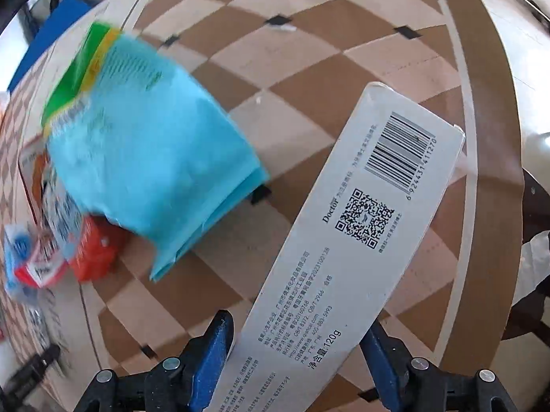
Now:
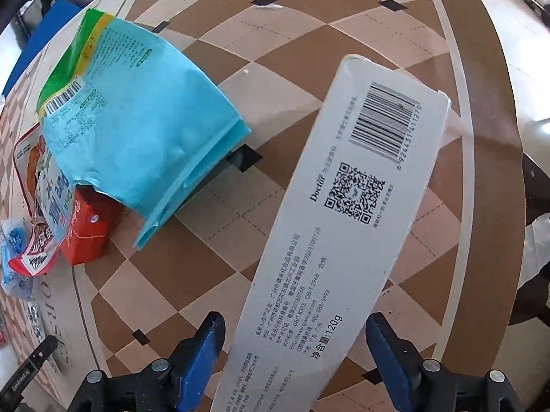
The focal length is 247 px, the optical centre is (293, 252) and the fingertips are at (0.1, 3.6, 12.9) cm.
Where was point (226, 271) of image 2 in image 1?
[233, 298]
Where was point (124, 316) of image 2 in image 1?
[132, 330]
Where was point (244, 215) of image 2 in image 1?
[252, 245]
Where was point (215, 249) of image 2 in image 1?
[224, 277]
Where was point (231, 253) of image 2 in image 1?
[238, 280]
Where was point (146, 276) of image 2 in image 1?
[154, 296]
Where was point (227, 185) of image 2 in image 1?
[238, 216]
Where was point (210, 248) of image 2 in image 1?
[218, 276]
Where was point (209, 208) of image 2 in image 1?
[218, 235]
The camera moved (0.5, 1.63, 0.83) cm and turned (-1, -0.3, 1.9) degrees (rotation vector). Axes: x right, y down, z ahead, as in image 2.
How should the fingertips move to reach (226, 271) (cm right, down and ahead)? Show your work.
Same point in image 1: (233, 298)
Lens distortion: small
With the camera's turn undone = (233, 298) rotated by (1, 0.3, -1.9) degrees = (236, 295)
Parallax in y = 295 - 271 = 24 px
Pixels from centre = 295 - 252 = 43 px
Depth = (focal length * move down - pixels from centre * move ahead) / parallax = (247 * 1.63 - 43 * 0.83) / 24 = (402.61 - 35.69) / 24 = 366.92 / 24 = 15.3 cm
Right of the camera ~ -4.3 cm
Down from the camera ~ 1.2 cm
From the fingertips = (right, down, depth) - fingertips = (-4.3, 1.2, 15.3) - (0.1, 3.6, 12.9) = (-4.4, -2.4, 2.4) cm
Is that point where the fingertips would close? no
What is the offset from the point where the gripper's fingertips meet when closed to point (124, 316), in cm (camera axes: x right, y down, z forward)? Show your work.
Same point in image 1: (132, 330)
Lens distortion: too large to triangulate
Depth by eye ~ 17.1 cm
Right of the camera ~ -14.6 cm
Down from the camera ~ 5.5 cm
From the fingertips = (right, down, depth) - fingertips = (-14.6, 5.5, 17.1) - (0.1, 3.6, 12.9) = (-14.7, 1.9, 4.2) cm
Is that point where the fingertips would close? no
